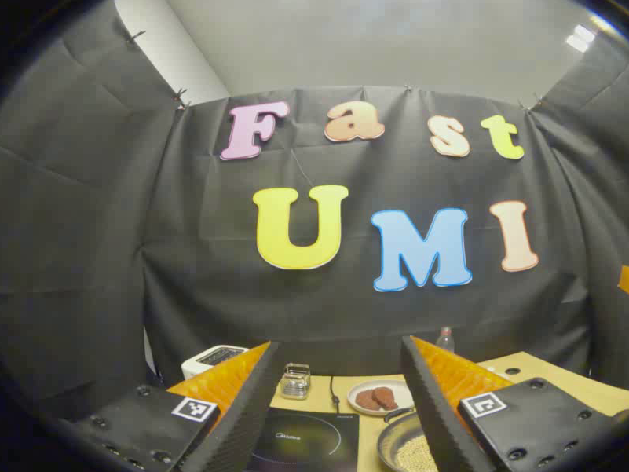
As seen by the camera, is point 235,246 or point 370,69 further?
point 370,69

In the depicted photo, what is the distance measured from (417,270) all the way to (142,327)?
1.127 m

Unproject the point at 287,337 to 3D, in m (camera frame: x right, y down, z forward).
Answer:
(-0.106, 0.419, 0.846)

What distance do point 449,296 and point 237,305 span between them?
0.791 metres

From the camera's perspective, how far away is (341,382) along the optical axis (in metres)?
0.734

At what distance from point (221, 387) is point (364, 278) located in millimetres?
815

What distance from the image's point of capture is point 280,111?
42.85 inches

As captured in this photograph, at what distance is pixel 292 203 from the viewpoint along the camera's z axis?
0.953 m

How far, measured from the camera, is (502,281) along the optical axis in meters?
0.777

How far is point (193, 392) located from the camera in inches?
3.00

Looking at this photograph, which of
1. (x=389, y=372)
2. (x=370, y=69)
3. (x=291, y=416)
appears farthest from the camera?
(x=370, y=69)

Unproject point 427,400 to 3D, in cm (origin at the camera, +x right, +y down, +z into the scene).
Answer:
(4.3, 7.6, 7.2)

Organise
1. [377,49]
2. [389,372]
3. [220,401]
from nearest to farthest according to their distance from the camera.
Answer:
[220,401] < [389,372] < [377,49]

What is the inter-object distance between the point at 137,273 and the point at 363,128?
121.1 centimetres

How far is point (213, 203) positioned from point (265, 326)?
59.6 centimetres

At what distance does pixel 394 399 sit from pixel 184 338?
825 millimetres

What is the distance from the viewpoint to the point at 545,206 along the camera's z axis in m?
0.812

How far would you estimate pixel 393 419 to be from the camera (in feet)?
1.513

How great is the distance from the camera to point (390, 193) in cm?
92.8

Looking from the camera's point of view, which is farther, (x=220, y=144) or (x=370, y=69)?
(x=370, y=69)

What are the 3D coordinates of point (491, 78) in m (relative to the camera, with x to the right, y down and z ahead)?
(1.814, -1.910, 1.623)

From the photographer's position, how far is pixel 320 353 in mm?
823

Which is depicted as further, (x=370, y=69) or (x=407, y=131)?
(x=370, y=69)
